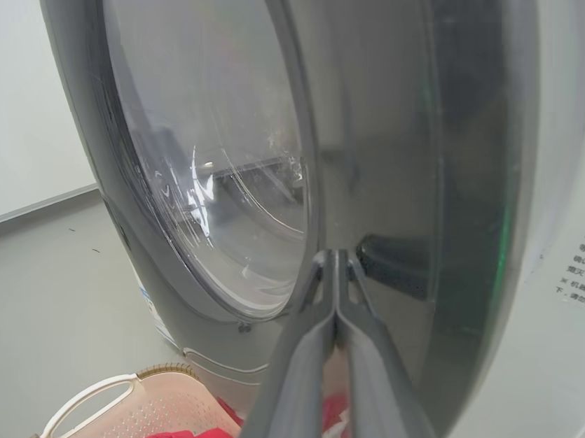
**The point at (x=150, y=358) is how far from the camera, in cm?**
64.9 centimeters

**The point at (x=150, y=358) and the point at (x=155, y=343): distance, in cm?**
3.7 centimeters

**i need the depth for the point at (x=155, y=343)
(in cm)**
68.2 centimeters

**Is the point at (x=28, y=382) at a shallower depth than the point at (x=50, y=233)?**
yep

